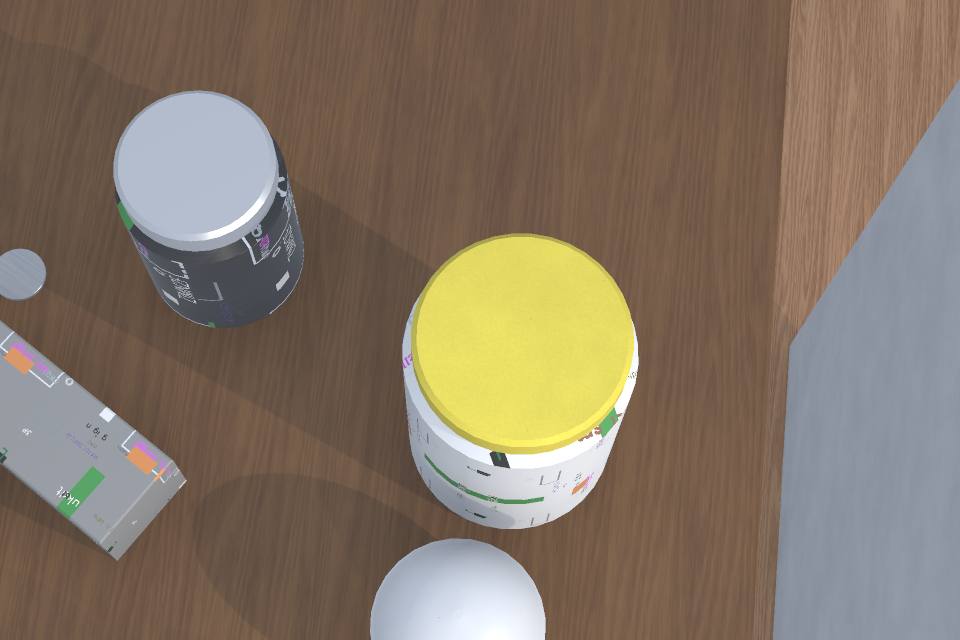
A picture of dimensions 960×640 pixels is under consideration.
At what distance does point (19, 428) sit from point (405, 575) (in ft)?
0.536

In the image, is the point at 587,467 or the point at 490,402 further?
the point at 587,467

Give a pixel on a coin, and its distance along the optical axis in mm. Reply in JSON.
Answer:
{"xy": [21, 274], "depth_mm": 751}

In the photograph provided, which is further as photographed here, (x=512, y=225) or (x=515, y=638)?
(x=512, y=225)

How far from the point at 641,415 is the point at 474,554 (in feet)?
0.368

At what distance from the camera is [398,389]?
74.0 centimetres

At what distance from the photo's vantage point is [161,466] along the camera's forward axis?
690 millimetres

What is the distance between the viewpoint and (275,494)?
0.726 metres

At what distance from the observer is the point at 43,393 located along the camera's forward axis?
0.698 meters

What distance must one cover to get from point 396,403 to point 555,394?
0.498ft

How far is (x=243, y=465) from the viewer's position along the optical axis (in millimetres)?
730

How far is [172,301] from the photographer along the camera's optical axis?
72.7 cm

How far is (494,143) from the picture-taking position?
77.4cm

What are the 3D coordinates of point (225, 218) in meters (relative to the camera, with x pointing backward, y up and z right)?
(-0.648, 0.037, -0.092)

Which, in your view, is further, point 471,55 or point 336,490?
point 471,55

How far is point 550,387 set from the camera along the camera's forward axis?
0.600 meters

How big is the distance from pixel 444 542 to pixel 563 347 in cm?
11.0

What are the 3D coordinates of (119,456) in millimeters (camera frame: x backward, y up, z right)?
(-691, -53, -140)
